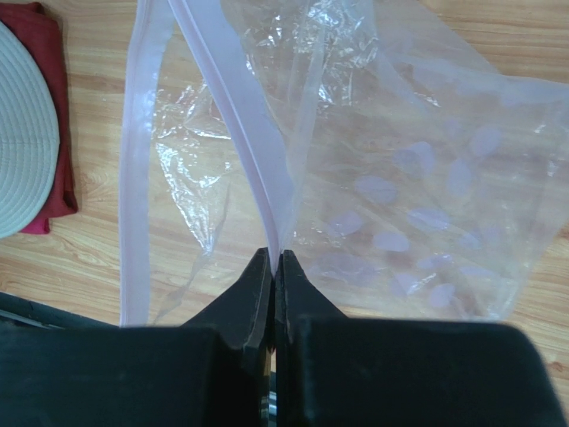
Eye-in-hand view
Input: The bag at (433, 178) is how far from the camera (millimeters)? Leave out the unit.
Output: 323
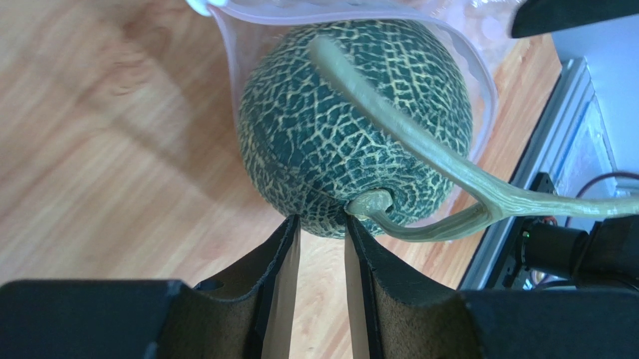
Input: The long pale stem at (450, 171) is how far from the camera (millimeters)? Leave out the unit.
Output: 96
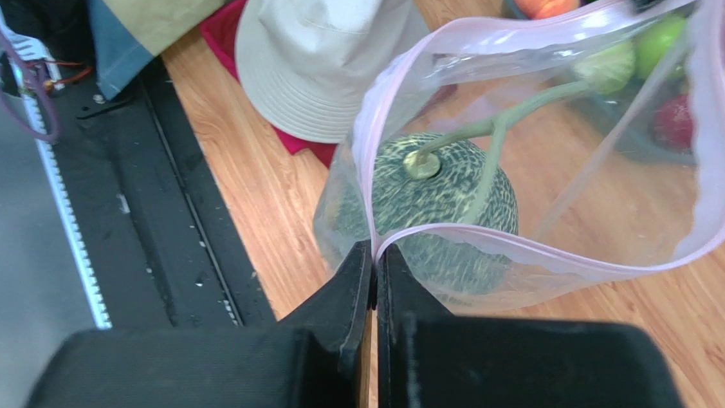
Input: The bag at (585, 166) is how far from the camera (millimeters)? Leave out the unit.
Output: 524
